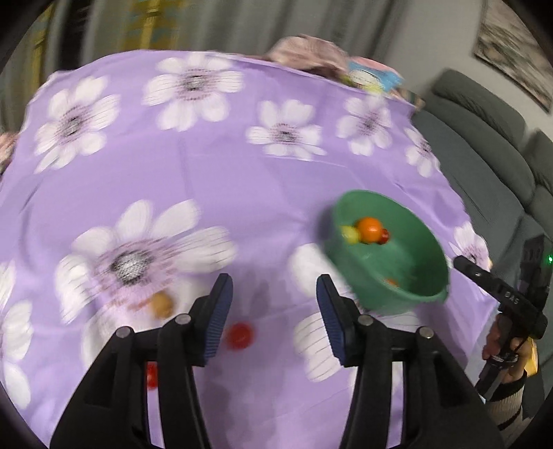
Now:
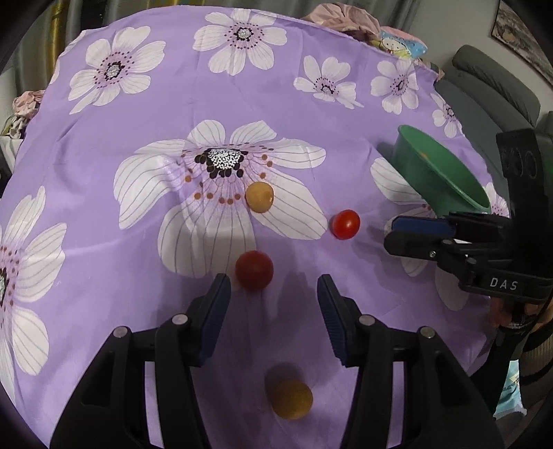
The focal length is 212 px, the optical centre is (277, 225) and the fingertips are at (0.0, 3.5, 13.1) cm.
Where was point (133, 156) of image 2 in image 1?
[67, 257]
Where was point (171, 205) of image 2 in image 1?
[90, 315]
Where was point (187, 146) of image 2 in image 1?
[108, 246]
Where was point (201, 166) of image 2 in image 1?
[114, 274]
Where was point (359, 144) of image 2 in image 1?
[288, 227]
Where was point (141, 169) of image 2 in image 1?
[70, 275]
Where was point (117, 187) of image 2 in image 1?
[58, 285]
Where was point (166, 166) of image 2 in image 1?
[87, 275]
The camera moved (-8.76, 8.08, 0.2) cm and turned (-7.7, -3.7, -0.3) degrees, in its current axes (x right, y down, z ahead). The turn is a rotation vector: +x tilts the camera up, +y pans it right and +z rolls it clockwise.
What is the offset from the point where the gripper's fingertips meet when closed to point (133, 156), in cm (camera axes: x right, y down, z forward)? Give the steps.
In image 1: (67, 257)
Lens distortion: too large to triangulate
Estimated depth ≈ 16.2 cm
Right of the camera ≈ -13.9 cm
Down from the camera ≈ -6.7 cm
Offset = (right, down, depth) - fingertips = (-13.9, -6.7, 16.2) - (0.0, 3.5, 13.1) = (-13.9, -10.2, 3.1) cm
Between the fingers? no
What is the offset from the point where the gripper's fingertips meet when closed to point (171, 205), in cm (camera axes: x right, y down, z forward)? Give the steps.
In image 1: (90, 315)
Lens distortion: too large to triangulate
Estimated depth ≈ 14.6 cm
Right of the camera ≈ -8.0 cm
Down from the camera ≈ -1.5 cm
Offset = (right, down, depth) - fingertips = (-8.0, -1.5, 14.6) - (0.0, 3.5, 13.1) = (-8.0, -5.0, 1.5) cm
Between the fingers? no
